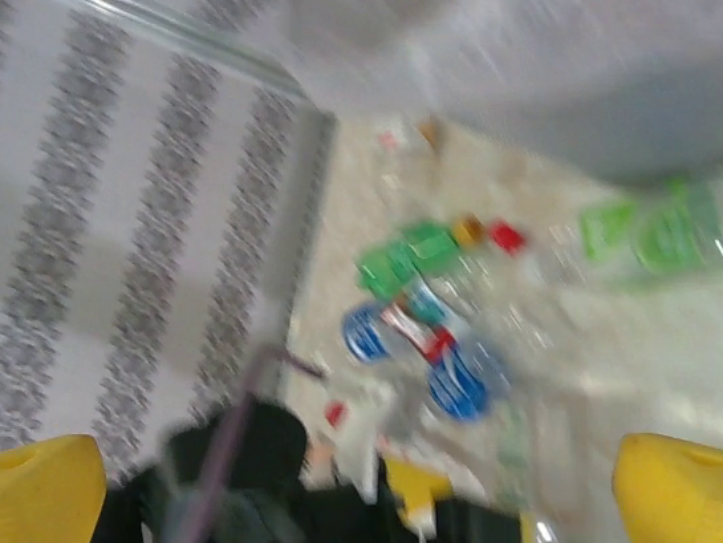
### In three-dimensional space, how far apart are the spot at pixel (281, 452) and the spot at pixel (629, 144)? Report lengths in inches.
10.5 in

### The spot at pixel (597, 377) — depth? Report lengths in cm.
40.8 cm

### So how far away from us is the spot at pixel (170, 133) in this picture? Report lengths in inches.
29.7 in

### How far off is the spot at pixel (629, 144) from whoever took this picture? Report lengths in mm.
315 mm

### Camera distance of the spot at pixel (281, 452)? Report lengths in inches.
9.9 in

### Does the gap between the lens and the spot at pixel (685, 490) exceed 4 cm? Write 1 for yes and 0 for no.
1

